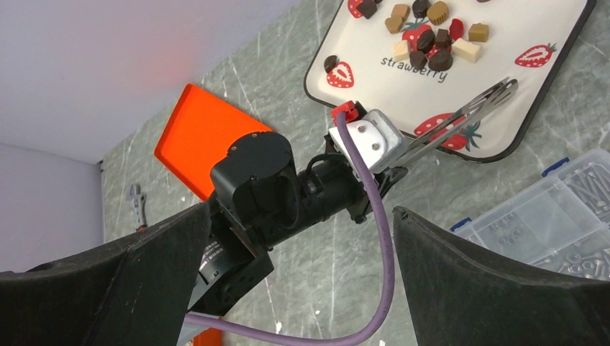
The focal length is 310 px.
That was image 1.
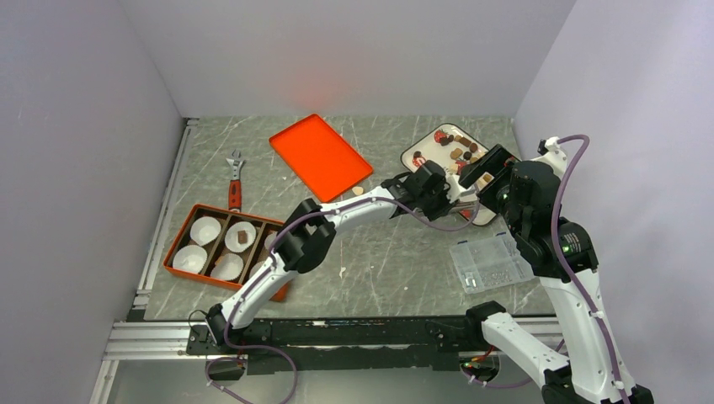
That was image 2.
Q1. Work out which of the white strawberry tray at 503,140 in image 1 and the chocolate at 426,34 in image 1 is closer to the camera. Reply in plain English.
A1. Of the white strawberry tray at 503,140 in image 1 and the chocolate at 426,34 in image 1, the camera is closer to the white strawberry tray.

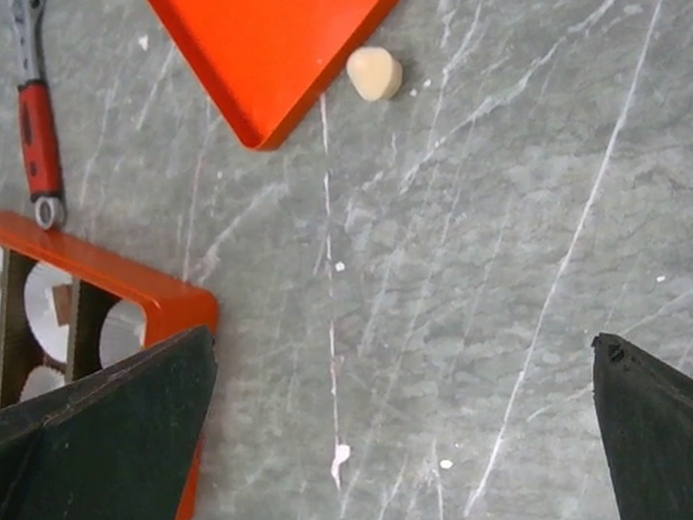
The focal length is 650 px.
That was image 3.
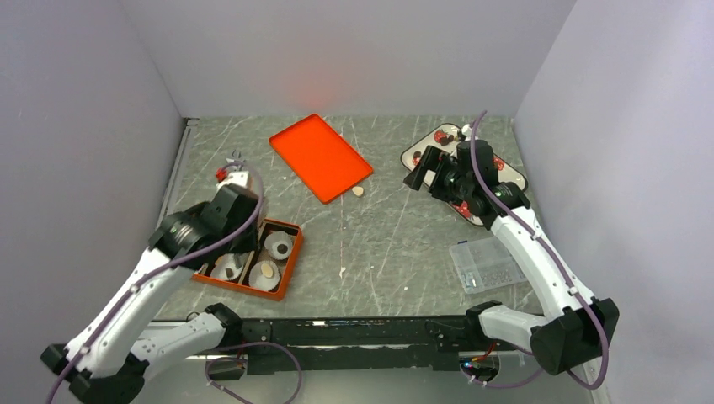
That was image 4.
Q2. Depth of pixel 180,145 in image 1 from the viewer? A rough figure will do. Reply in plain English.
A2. Pixel 180,145 in image 1 is at a depth of 0.74 metres.

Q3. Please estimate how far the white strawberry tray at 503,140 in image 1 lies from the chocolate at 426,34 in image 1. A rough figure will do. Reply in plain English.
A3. The direct distance between the white strawberry tray at 503,140 in image 1 and the chocolate at 426,34 in image 1 works out to 0.19 metres.

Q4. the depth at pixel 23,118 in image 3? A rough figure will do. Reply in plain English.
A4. By my estimate, pixel 23,118 in image 3 is 0.62 metres from the camera.

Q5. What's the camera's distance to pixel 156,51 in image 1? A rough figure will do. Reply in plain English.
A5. Along the camera's viewing axis, pixel 156,51 in image 1 is 0.66 metres out.

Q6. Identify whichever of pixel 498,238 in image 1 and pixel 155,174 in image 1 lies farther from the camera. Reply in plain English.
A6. Between pixel 498,238 in image 1 and pixel 155,174 in image 1, the object deeper in the scene is pixel 155,174 in image 1.

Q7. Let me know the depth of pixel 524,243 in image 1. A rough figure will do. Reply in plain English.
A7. Pixel 524,243 in image 1 sits 0.37 metres from the camera.

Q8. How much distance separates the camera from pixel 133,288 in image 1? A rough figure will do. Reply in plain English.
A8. Pixel 133,288 in image 1 is at a depth of 0.09 metres.

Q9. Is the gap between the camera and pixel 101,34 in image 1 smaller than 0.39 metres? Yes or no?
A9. no

